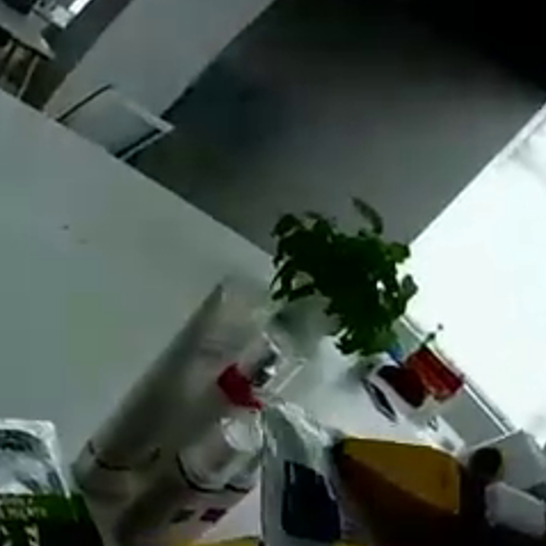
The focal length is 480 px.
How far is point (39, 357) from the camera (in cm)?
38.1
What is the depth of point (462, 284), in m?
2.546
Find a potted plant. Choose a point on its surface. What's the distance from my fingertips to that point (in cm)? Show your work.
Where the fingertips would meet: at (286, 513), depth ≈ 12.4 cm
Potted plant: at (339, 284), depth ≈ 103.9 cm
Ahead = object depth - fingertip depth = 103.9 - 12.4 = 91.5 cm
Right of the fingertips ≈ 9.5 cm
Down from the fingertips ≈ -14.4 cm
Total distance = √(ahead² + right² + down²) = √(91.5² + 9.5² + (-14.4)²) = 93.1 cm
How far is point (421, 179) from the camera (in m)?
2.696
